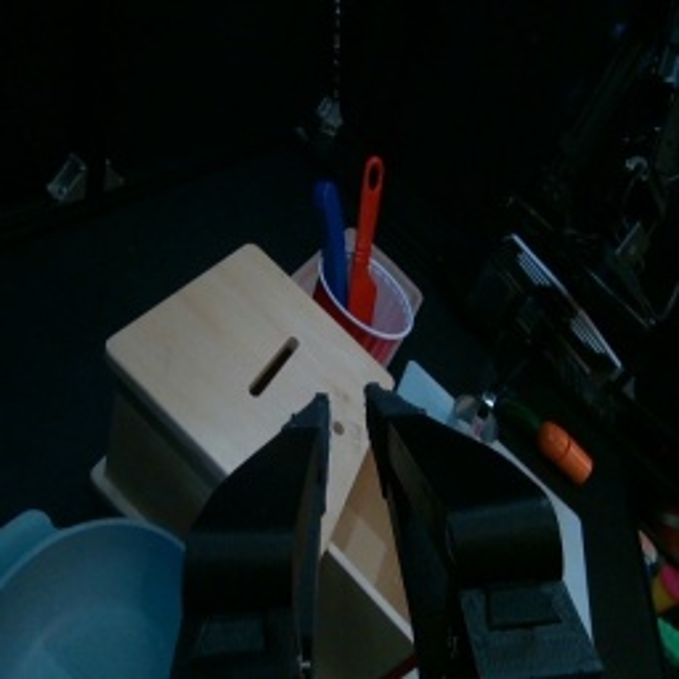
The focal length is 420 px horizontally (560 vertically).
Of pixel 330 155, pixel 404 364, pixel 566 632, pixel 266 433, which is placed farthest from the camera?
pixel 330 155

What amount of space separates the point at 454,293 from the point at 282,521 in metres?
0.683

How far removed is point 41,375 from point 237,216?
1.011 feet

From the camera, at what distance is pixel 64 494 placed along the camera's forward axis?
302 millimetres

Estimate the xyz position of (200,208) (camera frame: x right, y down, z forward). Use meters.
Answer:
(-0.188, -0.134, 0.559)

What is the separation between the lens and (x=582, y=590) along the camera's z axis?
47.2 centimetres

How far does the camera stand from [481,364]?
25.82 inches

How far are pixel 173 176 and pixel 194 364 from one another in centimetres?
36.5

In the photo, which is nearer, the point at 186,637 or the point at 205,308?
the point at 186,637

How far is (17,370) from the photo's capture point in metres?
0.335

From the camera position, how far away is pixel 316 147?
0.804 meters

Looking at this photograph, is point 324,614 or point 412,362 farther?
point 412,362

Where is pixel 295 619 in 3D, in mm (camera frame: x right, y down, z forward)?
(-8, 36, 72)

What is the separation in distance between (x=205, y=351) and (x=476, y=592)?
9.33 inches

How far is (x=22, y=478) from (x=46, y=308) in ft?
0.436

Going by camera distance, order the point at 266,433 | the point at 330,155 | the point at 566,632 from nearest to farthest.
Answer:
the point at 566,632 < the point at 266,433 < the point at 330,155

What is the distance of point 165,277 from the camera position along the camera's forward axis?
0.464 m

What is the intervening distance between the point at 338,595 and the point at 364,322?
0.220 m

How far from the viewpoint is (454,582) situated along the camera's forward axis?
0.072 meters

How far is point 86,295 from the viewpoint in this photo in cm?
40.4

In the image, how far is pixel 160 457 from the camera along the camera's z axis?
26.0 centimetres

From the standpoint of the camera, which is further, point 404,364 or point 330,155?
point 330,155

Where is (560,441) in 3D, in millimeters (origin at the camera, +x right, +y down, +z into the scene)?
(307, 105, 570)
